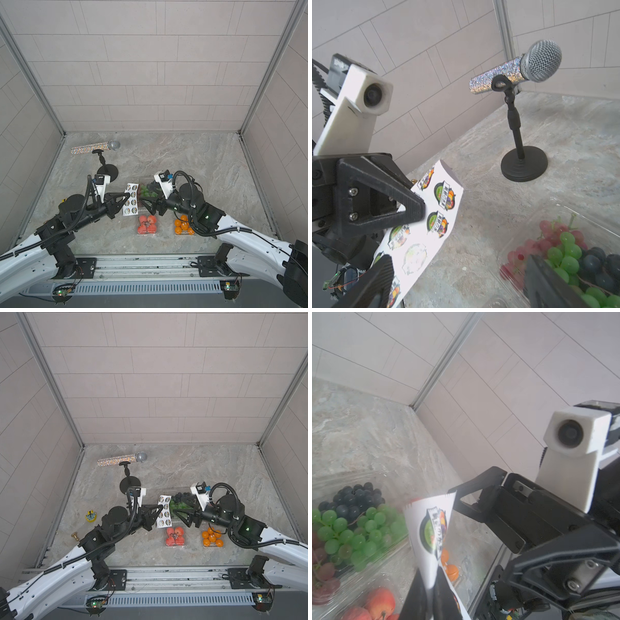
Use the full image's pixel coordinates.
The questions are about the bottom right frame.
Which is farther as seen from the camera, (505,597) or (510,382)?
(510,382)

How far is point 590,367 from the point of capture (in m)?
0.609

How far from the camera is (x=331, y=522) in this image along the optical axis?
205 mm

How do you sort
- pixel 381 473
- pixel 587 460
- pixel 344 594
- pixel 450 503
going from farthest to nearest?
pixel 381 473, pixel 344 594, pixel 587 460, pixel 450 503

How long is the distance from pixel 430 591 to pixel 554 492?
0.156 m

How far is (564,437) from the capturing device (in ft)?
0.581

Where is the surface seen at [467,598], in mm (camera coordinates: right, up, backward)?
(1, -279, -386)

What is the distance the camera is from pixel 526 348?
664 millimetres

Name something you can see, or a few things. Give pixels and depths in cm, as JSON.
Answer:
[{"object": "sheet", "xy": [430, 533], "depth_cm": 8.2}]

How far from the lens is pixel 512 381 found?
2.262 feet

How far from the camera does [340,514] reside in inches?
8.58

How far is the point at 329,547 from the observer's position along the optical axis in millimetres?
189

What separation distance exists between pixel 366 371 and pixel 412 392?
0.243 metres

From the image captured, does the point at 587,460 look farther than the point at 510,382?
No

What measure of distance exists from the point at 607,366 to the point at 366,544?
745 millimetres

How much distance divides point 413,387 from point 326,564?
73.8cm

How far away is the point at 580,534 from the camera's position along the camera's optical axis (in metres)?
0.148

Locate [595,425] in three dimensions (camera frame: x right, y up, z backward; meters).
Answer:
(0.094, 0.028, -0.155)
